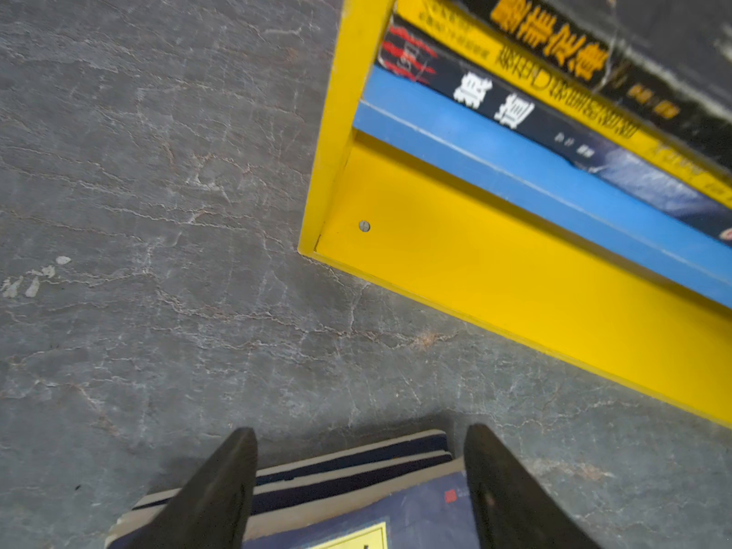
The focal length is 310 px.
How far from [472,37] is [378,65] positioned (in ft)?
0.108

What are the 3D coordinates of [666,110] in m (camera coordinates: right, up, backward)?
(0.099, 0.051, -0.105)

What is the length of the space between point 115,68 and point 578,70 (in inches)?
12.69

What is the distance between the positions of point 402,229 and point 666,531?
12.19 inches

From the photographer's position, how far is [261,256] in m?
0.230

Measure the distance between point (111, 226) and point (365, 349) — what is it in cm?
19.7

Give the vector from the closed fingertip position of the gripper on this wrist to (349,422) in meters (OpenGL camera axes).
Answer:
(-0.007, -0.045, -0.119)

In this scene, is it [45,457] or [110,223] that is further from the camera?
[110,223]

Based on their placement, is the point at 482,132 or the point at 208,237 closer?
the point at 482,132

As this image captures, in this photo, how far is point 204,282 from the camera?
0.699ft

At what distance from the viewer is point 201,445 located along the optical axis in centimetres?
18.5

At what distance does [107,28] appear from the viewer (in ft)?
0.824

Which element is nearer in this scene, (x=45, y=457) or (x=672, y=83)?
(x=672, y=83)

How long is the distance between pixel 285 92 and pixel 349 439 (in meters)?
0.281

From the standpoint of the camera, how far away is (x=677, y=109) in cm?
10.4

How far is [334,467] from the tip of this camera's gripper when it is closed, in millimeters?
114

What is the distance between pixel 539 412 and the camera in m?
0.258

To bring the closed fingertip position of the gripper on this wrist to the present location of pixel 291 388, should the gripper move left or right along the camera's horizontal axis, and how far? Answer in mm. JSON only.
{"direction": "left", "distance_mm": 46}

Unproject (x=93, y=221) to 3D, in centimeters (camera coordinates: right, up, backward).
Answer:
(-18.7, 3.4, -20.4)

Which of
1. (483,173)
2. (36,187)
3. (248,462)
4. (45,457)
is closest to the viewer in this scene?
(248,462)

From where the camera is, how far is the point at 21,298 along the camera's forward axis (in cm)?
18.0

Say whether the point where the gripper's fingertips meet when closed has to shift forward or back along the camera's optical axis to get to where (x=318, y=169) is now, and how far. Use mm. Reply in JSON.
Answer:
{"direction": "forward", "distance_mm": 55}

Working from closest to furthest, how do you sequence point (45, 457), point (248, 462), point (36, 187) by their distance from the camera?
point (248, 462) → point (45, 457) → point (36, 187)

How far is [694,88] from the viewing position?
0.327 feet

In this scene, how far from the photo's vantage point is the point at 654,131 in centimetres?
11.1

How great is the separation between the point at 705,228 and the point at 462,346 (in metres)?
0.154

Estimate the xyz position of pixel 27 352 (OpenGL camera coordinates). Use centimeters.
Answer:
(-19.8, -4.3, -17.3)
